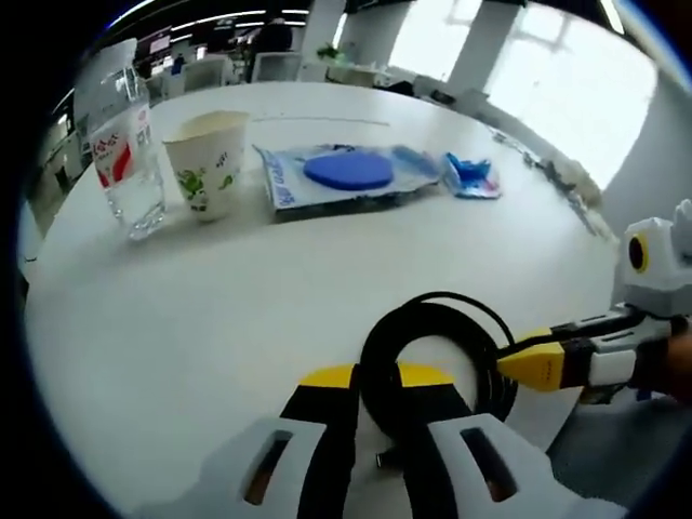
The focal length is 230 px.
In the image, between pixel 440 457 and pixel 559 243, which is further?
pixel 559 243

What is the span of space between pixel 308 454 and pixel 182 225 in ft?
0.66

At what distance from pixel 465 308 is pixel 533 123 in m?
2.56

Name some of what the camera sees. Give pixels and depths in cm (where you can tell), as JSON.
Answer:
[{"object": "white table", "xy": [205, 303], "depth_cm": 12.2}, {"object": "coiled black cable", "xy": [433, 324]}, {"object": "small blue packet", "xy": [473, 176], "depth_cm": 32.7}, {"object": "printed paper cup", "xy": [208, 162], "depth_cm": 11.9}, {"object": "red label", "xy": [124, 161]}]

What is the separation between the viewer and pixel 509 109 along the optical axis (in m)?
1.68

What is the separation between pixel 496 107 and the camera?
5.780ft

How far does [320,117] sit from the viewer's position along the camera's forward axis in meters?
0.38

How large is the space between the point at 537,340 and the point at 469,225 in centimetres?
16.3

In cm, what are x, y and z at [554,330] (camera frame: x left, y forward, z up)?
(-13.4, 12.0, -4.5)

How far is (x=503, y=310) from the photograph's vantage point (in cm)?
18.1

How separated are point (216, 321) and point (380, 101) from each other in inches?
30.84

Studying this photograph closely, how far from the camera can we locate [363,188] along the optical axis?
22.3cm

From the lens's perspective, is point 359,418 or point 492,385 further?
point 492,385

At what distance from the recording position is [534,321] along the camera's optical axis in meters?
0.18

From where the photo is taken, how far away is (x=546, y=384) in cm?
9.5

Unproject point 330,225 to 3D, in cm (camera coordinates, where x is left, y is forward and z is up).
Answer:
(3.2, 19.1, 3.5)

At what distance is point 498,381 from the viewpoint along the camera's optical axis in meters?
0.13

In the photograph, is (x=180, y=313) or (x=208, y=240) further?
(x=208, y=240)
